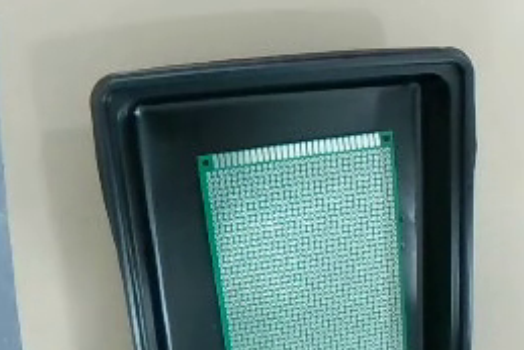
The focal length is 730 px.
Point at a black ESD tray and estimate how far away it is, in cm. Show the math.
Location: (130, 294)
Endpoints: (128, 303), (472, 265)
Apparent size = sqrt((472 - 128)^2 + (303 - 265)^2) = 346 px
Actual size ≈ 13.1 cm
Distance = focal length * actual size / apparent size = 730 * 13.1 / 346 = 27.6 cm
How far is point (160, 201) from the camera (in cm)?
28.4
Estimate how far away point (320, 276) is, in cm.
30.0
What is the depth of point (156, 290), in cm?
28.4
